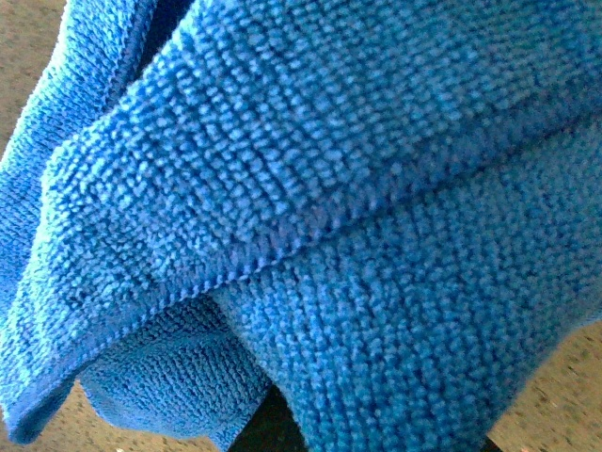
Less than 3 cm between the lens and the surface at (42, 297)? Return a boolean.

false

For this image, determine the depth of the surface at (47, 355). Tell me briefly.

Estimated at 6.3 cm.

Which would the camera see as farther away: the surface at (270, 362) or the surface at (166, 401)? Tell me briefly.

The surface at (166, 401), by depth.

